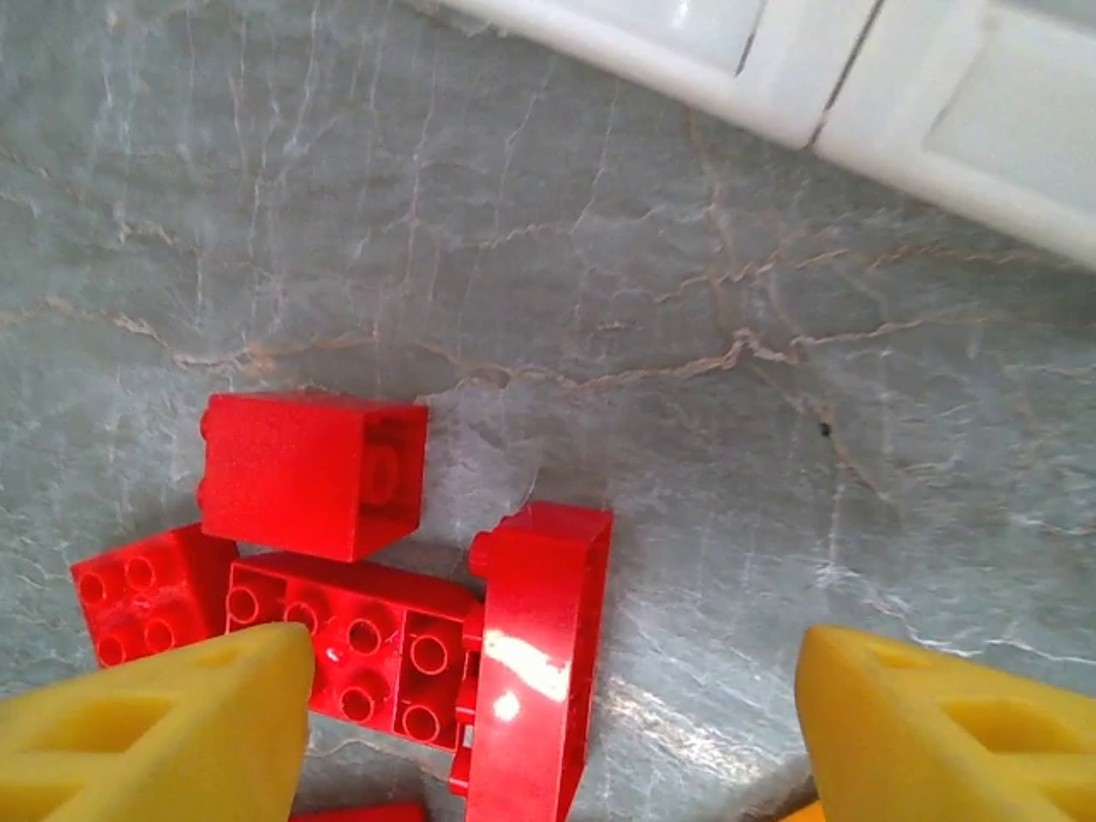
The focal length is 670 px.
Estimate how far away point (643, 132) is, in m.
0.150
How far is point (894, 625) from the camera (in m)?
0.142
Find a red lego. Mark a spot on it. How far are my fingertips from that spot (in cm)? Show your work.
Where the fingertips would meet: at (557, 657), depth: about 9.3 cm
Red lego: at (314, 471), depth: about 13.9 cm
Ahead = object depth - fingertip depth = 13.9 - 9.3 = 4.6 cm
Right of the fingertips: about -5.1 cm
Down from the fingertips: about -2.1 cm
Total distance = sqrt(ahead^2 + right^2 + down^2) = sqrt(4.6^2 + (-5.1)^2 + (-2.1)^2) = 7.2 cm
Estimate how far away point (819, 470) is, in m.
0.144
